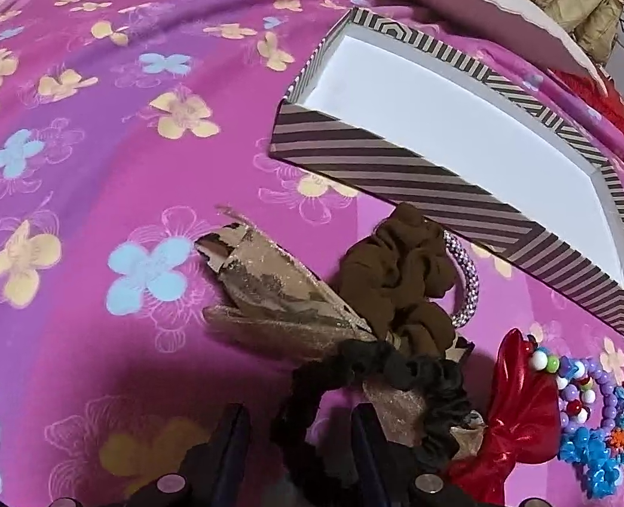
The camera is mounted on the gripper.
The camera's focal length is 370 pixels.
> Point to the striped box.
(x=398, y=171)
